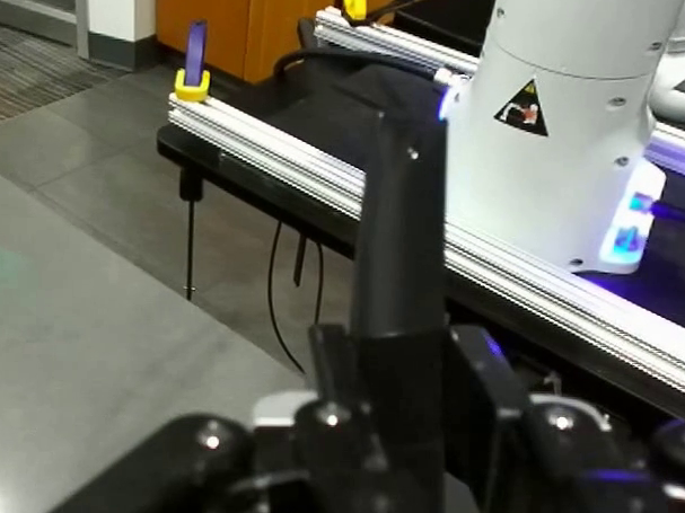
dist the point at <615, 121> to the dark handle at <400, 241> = 43cm.
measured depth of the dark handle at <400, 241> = 16cm.
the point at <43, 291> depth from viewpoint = 41cm.
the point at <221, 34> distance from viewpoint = 262cm.
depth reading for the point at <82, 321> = 40cm.
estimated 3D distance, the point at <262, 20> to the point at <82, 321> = 221cm.
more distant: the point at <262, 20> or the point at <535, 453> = The point at <262, 20>.
